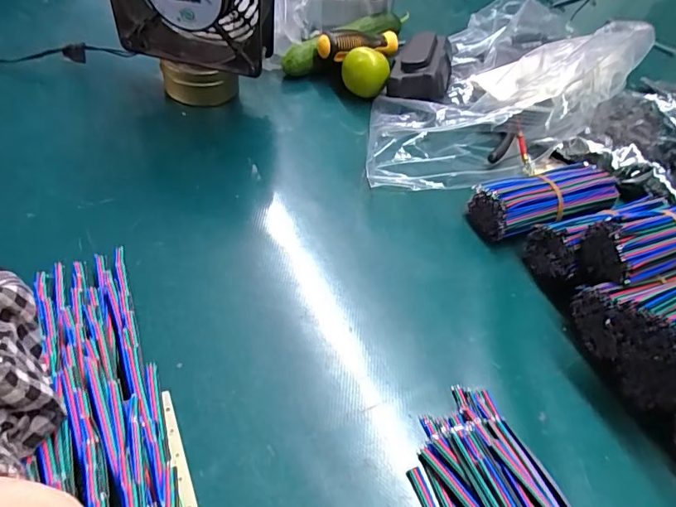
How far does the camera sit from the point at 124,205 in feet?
1.097

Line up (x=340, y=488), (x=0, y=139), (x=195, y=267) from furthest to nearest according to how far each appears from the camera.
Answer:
(x=0, y=139)
(x=195, y=267)
(x=340, y=488)

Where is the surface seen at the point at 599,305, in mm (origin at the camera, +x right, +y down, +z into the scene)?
(154, 30, 282)

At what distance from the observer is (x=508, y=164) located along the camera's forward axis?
1.343 feet

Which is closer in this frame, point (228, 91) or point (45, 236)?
point (45, 236)

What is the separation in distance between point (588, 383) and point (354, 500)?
15.6cm

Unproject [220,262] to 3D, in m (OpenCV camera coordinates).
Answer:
(-0.076, 0.006, 0.312)

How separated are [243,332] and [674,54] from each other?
599 mm

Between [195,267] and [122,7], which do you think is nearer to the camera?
[195,267]

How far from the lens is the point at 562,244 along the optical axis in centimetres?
30.6

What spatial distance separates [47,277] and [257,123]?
0.717 feet

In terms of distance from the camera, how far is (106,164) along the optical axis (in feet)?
1.177

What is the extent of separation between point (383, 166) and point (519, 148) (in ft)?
0.400

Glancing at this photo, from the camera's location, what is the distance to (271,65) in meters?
0.458

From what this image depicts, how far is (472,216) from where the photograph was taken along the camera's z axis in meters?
0.356

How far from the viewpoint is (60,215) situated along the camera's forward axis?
12.45 inches

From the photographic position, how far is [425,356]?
0.279 m

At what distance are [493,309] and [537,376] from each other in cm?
4.8

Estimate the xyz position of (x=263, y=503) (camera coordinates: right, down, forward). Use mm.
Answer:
(-34, 115, 221)

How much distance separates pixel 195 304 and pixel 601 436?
0.241 metres

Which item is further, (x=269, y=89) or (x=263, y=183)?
(x=269, y=89)

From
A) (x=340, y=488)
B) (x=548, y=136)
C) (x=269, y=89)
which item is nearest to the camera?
(x=340, y=488)

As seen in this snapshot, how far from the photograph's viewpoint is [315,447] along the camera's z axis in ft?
0.784
